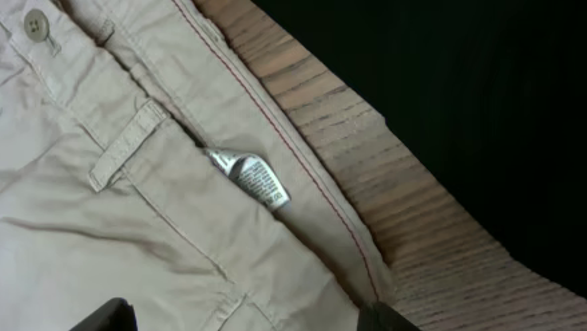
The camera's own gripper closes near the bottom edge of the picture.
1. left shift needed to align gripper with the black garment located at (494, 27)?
No
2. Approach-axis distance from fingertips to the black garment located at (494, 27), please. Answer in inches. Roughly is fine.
Around 3 in
